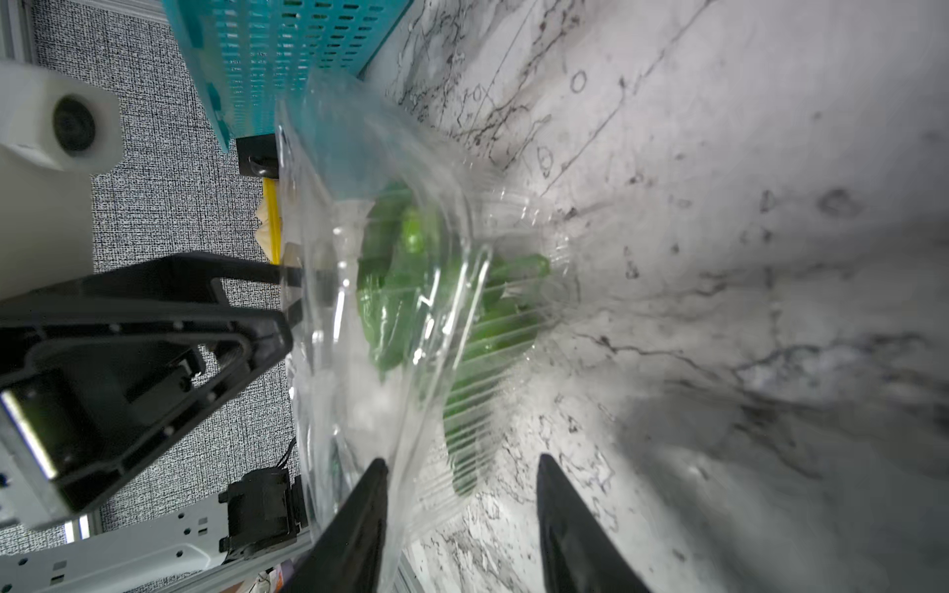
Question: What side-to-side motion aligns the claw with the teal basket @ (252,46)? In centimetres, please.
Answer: 11.9 to the left

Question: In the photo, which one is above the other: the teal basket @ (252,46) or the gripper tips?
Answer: the teal basket @ (252,46)

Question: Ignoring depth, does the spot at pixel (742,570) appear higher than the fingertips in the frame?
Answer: no

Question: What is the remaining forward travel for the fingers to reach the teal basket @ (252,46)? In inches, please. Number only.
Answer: 6.2

